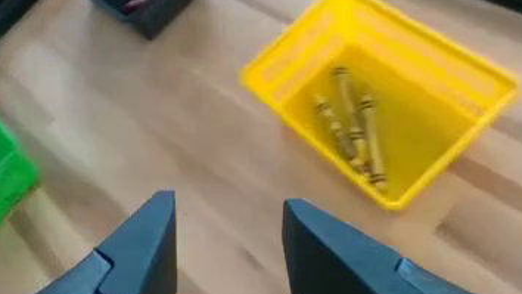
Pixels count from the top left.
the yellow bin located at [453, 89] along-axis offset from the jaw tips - 22.9 cm.
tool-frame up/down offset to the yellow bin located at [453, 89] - Down: 3.3 cm.
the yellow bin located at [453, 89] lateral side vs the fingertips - Right.
